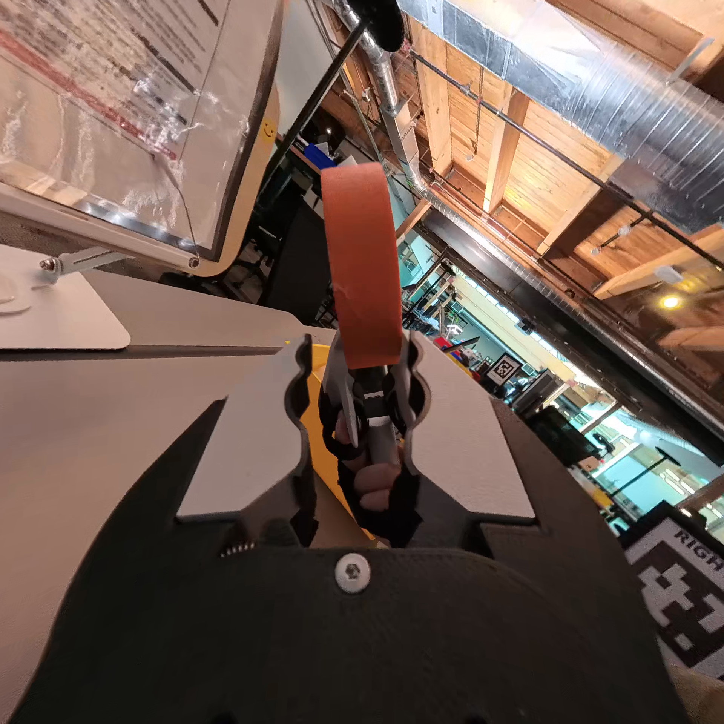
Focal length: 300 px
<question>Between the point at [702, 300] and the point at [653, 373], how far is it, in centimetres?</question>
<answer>148.9 centimetres</answer>
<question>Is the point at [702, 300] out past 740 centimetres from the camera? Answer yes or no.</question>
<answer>no</answer>
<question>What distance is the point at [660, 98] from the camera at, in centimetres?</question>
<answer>170.2 centimetres</answer>
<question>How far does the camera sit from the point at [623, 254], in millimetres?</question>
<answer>4358 millimetres</answer>
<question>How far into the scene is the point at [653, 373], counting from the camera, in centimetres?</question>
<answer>497.6 centimetres</answer>
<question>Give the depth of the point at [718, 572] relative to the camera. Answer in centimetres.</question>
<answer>58.6 centimetres</answer>
